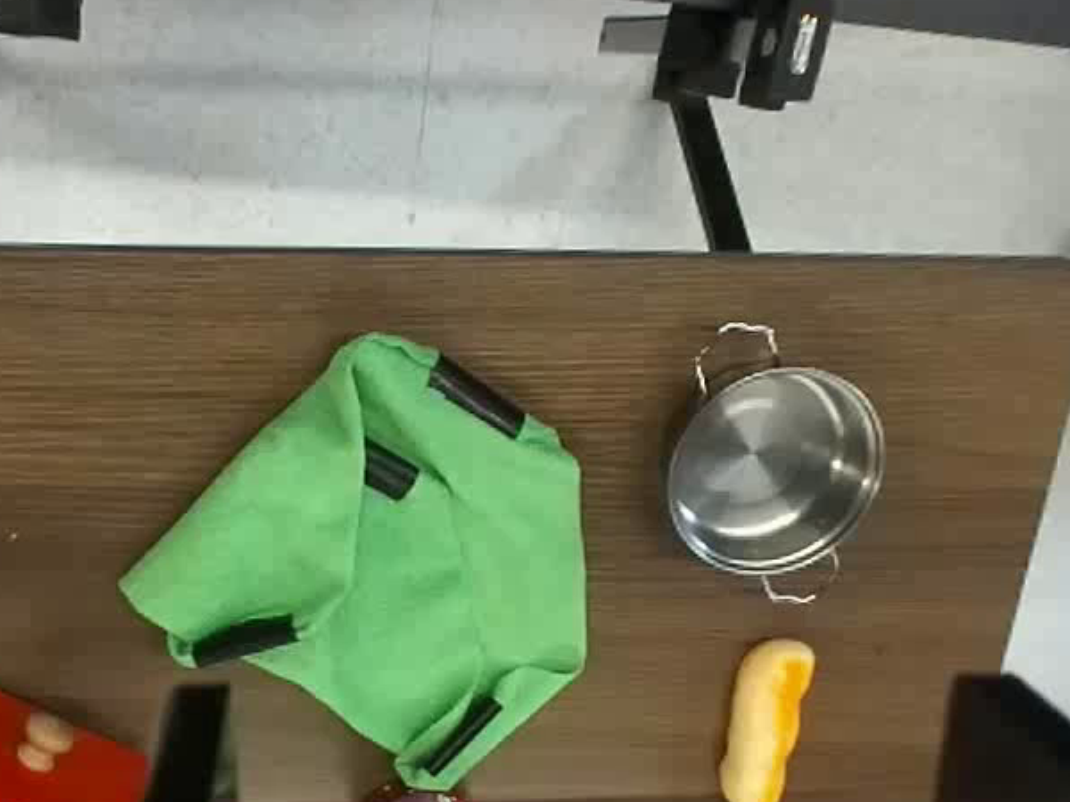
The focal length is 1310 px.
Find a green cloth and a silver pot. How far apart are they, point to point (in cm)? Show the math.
Green cloth: at (423, 581), depth ≈ 61.8 cm
Silver pot: at (780, 448), depth ≈ 61.6 cm
Difference across the image ≈ 17.9 cm
Depth difference = 61.8 - 61.6 = 0.2 cm
Total distance = sqrt(difference across the image^2 + depth difference^2) = sqrt(17.9^2 + 0.2^2) = 17.9 cm
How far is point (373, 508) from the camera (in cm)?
60.2
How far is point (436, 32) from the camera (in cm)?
125.3
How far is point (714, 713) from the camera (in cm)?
67.4
